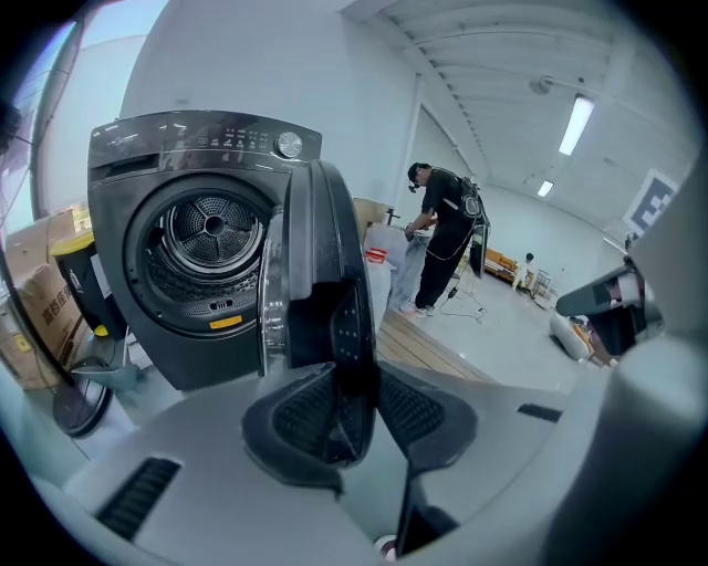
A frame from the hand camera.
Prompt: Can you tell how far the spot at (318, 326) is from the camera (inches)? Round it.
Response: approximately 4 inches

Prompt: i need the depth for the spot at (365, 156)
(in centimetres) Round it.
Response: approximately 127 centimetres

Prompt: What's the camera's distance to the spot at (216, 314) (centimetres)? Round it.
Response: approximately 42 centimetres

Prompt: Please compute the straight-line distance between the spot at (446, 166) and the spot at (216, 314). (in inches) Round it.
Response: approximately 139 inches

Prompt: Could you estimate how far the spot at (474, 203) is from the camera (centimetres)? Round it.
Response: approximately 103 centimetres

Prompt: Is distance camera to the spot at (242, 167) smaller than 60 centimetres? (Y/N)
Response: Y

